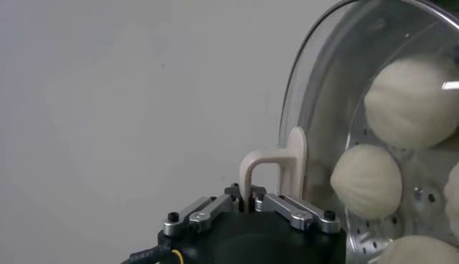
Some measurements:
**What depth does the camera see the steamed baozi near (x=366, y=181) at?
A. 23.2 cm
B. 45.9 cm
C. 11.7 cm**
A. 23.2 cm

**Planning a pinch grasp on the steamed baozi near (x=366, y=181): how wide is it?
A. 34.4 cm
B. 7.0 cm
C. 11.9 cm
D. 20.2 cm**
B. 7.0 cm

